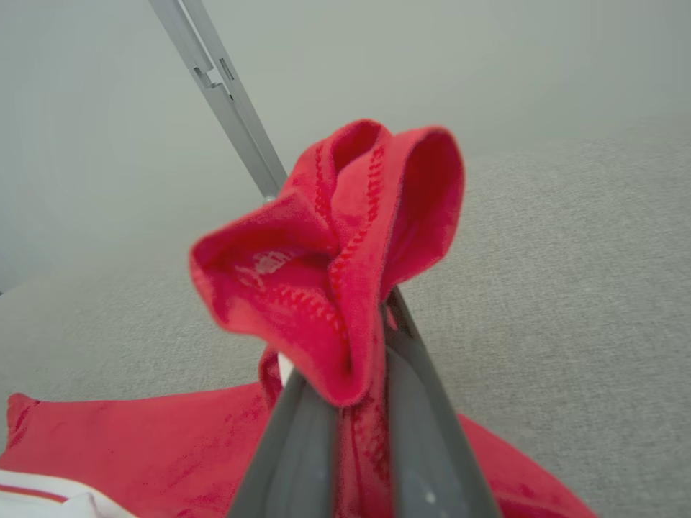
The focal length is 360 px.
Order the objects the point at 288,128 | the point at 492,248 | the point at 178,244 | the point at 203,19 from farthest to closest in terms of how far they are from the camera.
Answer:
the point at 288,128 → the point at 203,19 → the point at 178,244 → the point at 492,248

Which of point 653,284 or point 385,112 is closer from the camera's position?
point 653,284

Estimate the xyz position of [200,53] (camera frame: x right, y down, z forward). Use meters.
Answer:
(-0.241, -0.342, 0.587)

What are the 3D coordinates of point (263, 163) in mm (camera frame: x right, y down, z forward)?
(-164, -191, 716)

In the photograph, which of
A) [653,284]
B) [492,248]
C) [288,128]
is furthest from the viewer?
[288,128]

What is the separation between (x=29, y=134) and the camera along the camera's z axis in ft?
2.333

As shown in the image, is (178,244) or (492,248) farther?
(178,244)

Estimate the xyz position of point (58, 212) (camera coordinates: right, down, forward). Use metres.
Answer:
(-0.688, -0.112, 0.847)

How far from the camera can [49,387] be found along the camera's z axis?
1.029 feet

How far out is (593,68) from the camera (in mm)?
543

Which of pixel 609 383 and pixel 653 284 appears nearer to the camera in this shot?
pixel 609 383

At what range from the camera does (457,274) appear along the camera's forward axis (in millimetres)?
255

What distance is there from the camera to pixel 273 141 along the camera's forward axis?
0.682 meters

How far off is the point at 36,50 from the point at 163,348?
0.658 m

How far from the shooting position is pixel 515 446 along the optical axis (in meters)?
0.168

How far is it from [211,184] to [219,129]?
128mm

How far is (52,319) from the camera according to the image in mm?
410

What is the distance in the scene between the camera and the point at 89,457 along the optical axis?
226 millimetres

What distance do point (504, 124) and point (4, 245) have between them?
1.257 metres

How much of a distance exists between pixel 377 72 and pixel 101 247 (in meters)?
0.801

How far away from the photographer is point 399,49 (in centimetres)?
55.3

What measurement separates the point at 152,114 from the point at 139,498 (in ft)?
2.188

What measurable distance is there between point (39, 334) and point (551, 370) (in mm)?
494
